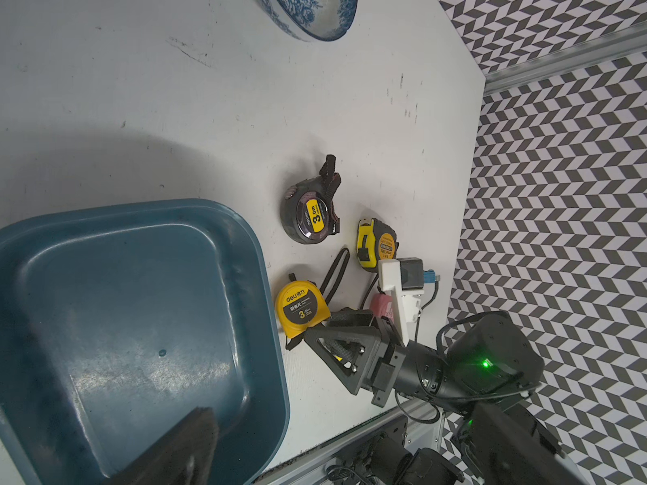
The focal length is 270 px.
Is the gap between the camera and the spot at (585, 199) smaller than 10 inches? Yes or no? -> no
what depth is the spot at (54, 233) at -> 18.3 centimeters
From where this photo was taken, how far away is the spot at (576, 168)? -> 58.3 centimeters
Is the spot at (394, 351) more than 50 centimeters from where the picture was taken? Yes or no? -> no
